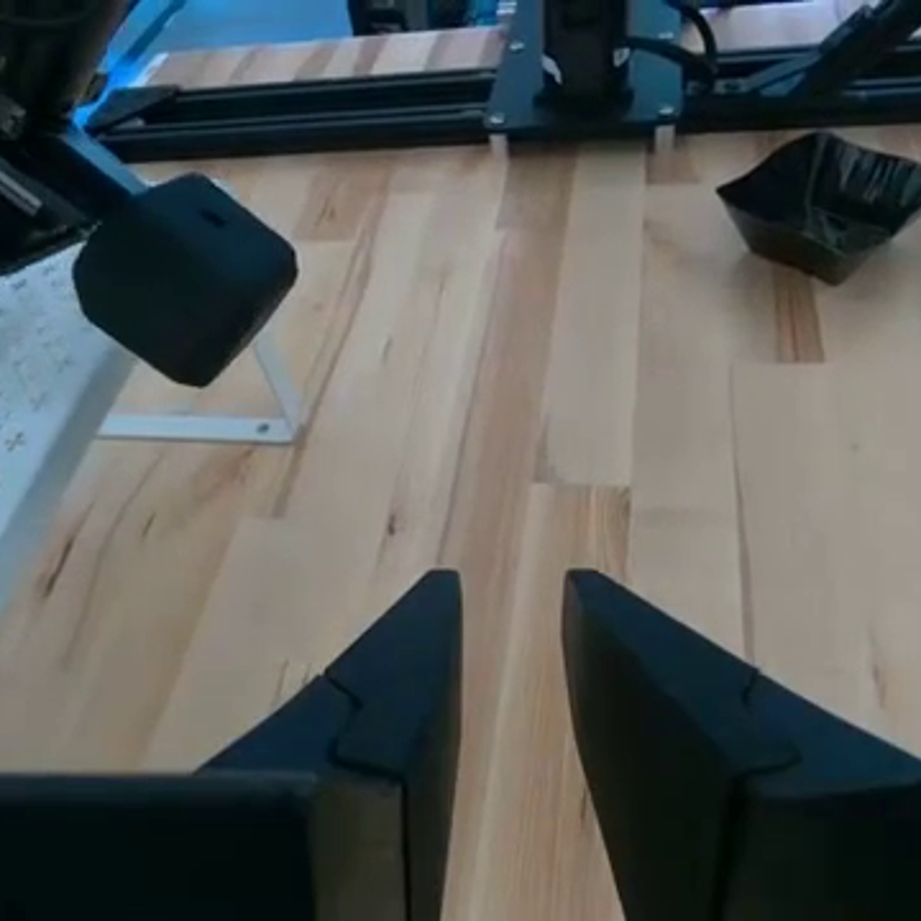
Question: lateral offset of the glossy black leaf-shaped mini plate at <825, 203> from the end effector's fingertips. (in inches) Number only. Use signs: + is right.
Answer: 7.9

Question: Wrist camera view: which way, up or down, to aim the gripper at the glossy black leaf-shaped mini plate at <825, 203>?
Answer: up

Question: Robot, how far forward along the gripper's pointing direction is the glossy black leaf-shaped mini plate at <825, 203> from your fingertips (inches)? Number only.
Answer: 14.9

